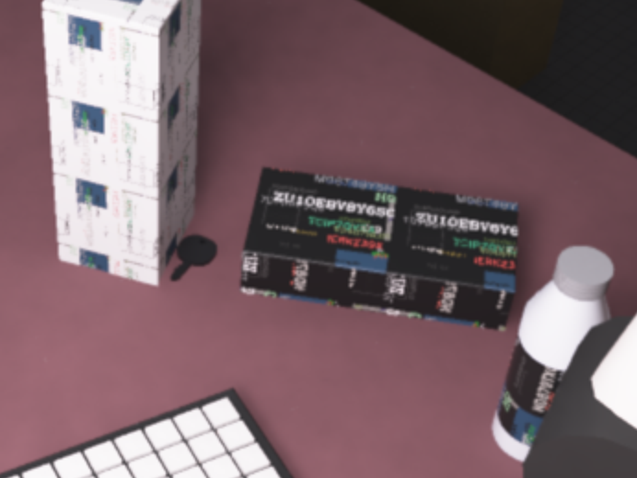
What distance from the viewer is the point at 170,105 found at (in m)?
0.847

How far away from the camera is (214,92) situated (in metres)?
1.078

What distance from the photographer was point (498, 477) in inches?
32.83

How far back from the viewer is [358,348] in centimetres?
89.9

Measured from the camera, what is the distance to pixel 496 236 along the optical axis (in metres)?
0.931

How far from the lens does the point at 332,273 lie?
2.964 ft

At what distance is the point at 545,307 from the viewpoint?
776 mm

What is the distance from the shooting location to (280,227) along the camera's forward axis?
0.919 m

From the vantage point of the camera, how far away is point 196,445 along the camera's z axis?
810mm
